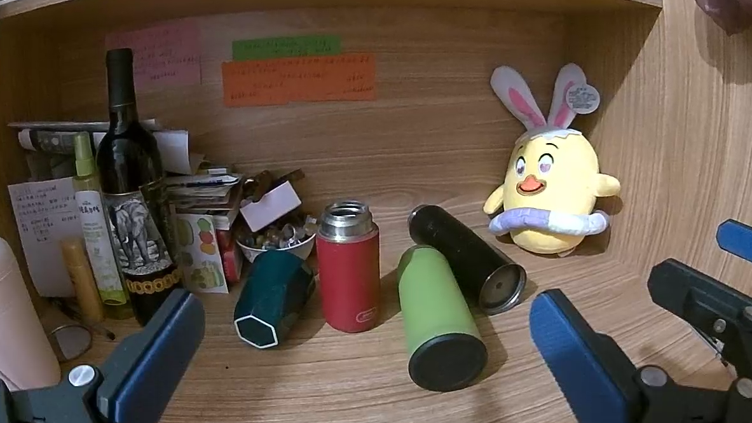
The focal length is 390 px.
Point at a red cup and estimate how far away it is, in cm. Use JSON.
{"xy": [349, 269], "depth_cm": 35.1}
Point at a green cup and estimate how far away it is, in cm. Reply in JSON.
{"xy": [437, 324], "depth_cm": 29.2}
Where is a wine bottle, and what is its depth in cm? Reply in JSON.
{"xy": [131, 204], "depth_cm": 31.7}
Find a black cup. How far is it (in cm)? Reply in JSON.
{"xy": [466, 256], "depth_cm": 41.6}
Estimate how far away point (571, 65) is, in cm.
51.9
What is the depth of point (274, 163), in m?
0.529
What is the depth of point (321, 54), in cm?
49.9
